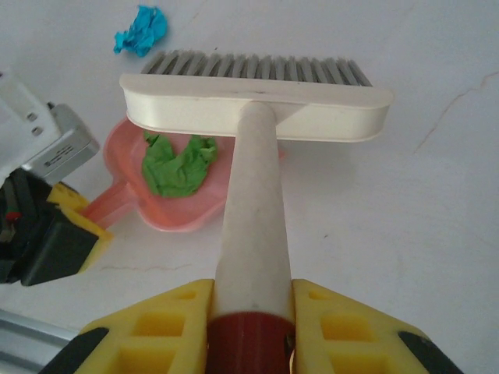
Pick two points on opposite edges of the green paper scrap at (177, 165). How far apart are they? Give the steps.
True size ≈ 6.4 cm
Edge pixels: (142, 163), (207, 167)
Size in the image = √((207 - 142)² + (167 - 163)²) = 65 px
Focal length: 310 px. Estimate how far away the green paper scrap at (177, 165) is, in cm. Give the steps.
Distance from the camera = focal length · true size / size in the image = 310 · 6.4 / 65 = 30.5 cm
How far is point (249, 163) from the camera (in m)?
0.120
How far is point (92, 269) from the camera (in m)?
0.309
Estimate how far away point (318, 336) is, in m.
0.065
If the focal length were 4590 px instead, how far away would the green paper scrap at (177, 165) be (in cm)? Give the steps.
Distance from the camera = focal length · true size / size in the image = 4590 · 6.4 / 65 = 451.9 cm
